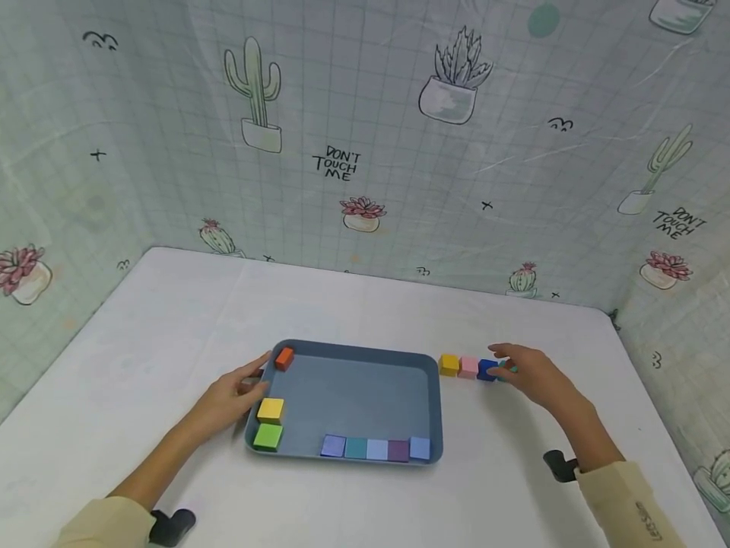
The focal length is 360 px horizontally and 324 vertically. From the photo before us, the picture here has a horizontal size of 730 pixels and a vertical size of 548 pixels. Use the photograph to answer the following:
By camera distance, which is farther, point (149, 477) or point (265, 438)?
point (265, 438)

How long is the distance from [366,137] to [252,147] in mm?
181

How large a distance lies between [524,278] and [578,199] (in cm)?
21.7

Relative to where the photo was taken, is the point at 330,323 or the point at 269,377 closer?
the point at 269,377

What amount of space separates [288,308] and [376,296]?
0.178 metres

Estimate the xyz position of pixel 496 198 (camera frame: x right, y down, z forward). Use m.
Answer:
(0.231, -0.145, 0.608)

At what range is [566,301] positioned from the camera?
779 millimetres

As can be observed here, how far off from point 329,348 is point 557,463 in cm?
38.4

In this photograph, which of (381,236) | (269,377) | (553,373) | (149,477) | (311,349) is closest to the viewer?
(149,477)

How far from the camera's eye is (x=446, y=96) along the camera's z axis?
1.584ft

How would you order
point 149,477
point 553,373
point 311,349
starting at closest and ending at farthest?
point 149,477
point 553,373
point 311,349

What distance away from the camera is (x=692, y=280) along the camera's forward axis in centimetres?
60.8

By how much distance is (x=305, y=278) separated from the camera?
0.752 m

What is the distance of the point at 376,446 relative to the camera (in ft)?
1.654

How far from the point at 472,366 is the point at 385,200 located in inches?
14.12

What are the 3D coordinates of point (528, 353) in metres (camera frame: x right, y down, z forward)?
(0.224, 0.120, 0.471)

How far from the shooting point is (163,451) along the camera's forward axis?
0.410m

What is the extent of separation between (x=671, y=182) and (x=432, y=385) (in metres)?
0.562

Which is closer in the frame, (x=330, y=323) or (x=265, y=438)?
(x=265, y=438)

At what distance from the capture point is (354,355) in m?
0.619

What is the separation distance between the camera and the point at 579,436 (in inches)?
15.26

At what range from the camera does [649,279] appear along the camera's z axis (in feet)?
2.217

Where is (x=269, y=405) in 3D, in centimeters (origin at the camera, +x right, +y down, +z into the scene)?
(-13.3, 20.5, 51.8)
